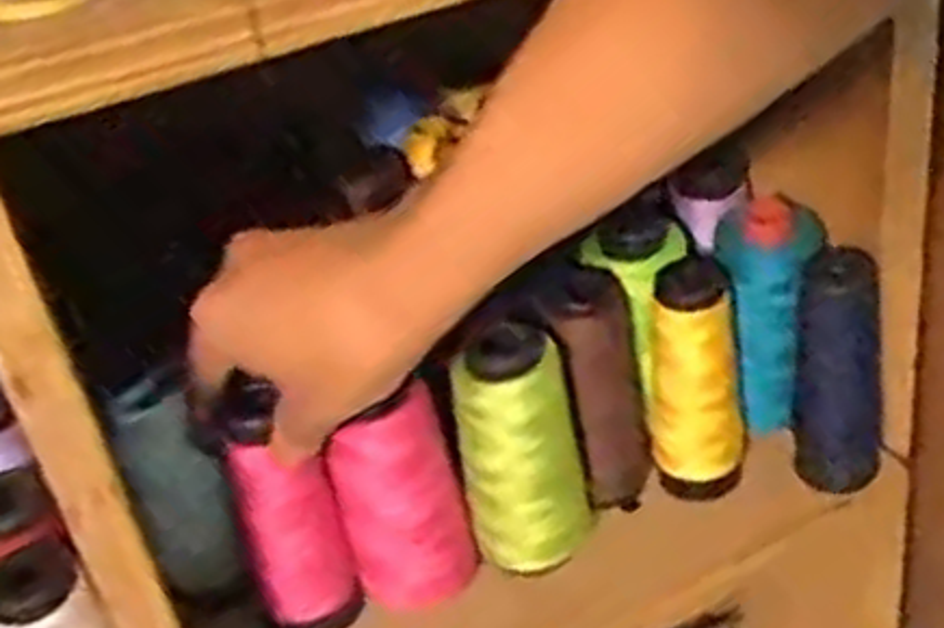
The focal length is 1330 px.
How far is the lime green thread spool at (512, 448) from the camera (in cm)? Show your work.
Opposite edges: (493, 325), (543, 572)
True size ≈ 10.7 cm
Size in the image = √((543 − 493)² + (572 − 325)²) = 252 px
Distance from the camera = focal length × true size / size in the image = 1330 × 10.7 / 252 = 56.5 cm
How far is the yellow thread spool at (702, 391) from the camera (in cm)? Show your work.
Opposite edges: (680, 259), (706, 501)
True size ≈ 11.0 cm
Size in the image = √((706 − 680)² + (501 − 259)²) = 243 px
Distance from the camera = focal length × true size / size in the image = 1330 × 11.0 / 243 = 60.2 cm
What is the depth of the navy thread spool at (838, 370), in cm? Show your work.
Opposite edges: (838, 245), (836, 494)
True size ≈ 11.1 cm
Size in the image = √((838 − 836)² + (494 − 245)²) = 249 px
Distance from the camera = focal length × true size / size in the image = 1330 × 11.1 / 249 = 59.3 cm
